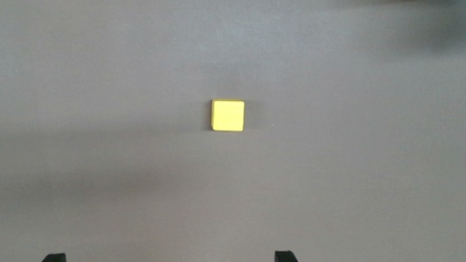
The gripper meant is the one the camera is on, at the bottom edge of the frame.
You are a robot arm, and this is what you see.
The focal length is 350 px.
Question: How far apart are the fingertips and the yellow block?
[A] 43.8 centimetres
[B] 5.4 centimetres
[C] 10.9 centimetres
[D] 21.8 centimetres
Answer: [A] 43.8 centimetres

